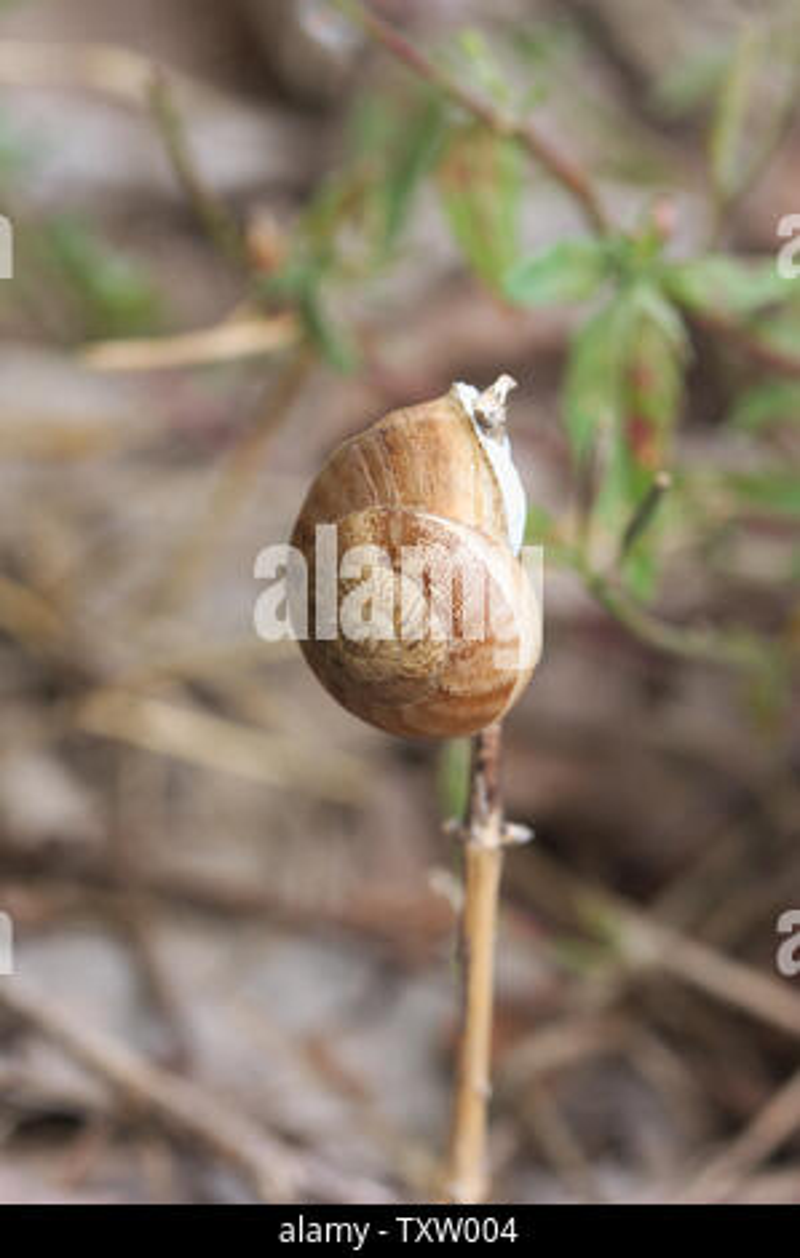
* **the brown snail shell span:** 3 centimetres.
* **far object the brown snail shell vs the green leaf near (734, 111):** The green leaf.
